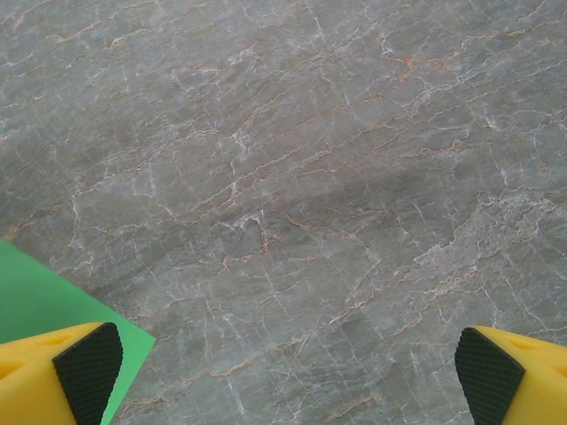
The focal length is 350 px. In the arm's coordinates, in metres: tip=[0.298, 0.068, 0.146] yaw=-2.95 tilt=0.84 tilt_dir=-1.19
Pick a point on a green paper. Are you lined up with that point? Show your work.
Green paper: at (40, 303)
Where the gripper would land if it went straight down: (330, 340)
Offset right in the picture ≈ -0.215 m
Offset up in the picture ≈ 0.025 m
Picture right, in the arm's axes = (cos(yaw), sin(yaw)) = (cos(-2.95), sin(-2.95)) = (-0.982, -0.190)
Picture up, in the arm's axes = (-sin(yaw), cos(yaw)) = (0.190, -0.982)
Move = offset right * picture right + offset up * picture up = -0.215 * (-0.982, -0.190) + 0.025 * (0.190, -0.982) = (0.216, 0.016) m
Goal = tip + move = (0.298, 0.068) + (0.216, 0.016) = (0.514, 0.084) m
Distance to move = sqrt(0.216^2 + 0.016^2) = 0.217 m
Lined up (within 0.02 m)? 0.217 >= 0.02, so no
